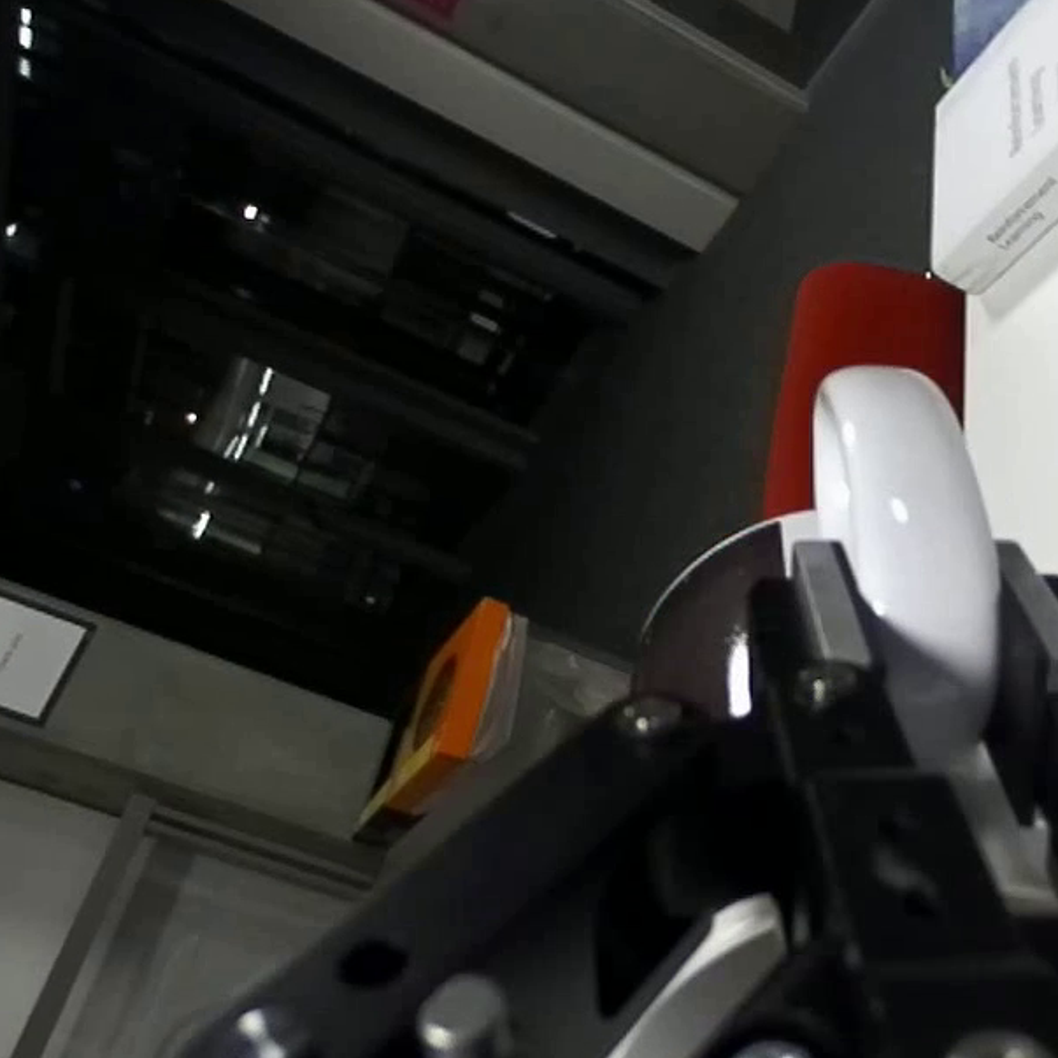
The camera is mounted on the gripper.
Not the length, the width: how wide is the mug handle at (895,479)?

1.9 centimetres

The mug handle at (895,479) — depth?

16.0 centimetres

